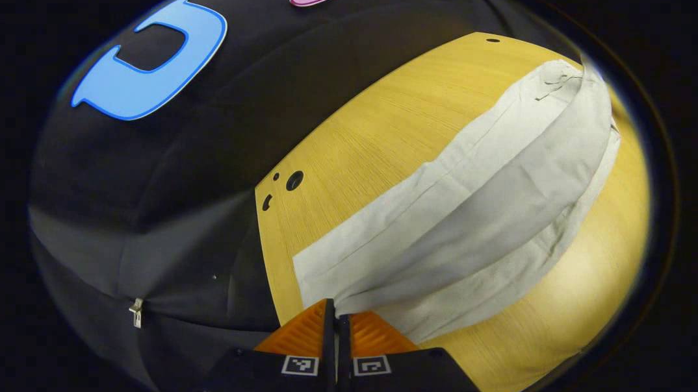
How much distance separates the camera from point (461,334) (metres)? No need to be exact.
0.14 metres

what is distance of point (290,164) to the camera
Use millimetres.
541 millimetres

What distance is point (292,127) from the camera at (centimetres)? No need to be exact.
52 centimetres

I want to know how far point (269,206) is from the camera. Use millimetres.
488 millimetres

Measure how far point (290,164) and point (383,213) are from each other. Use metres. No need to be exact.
0.35 metres

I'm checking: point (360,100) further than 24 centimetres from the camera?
Yes

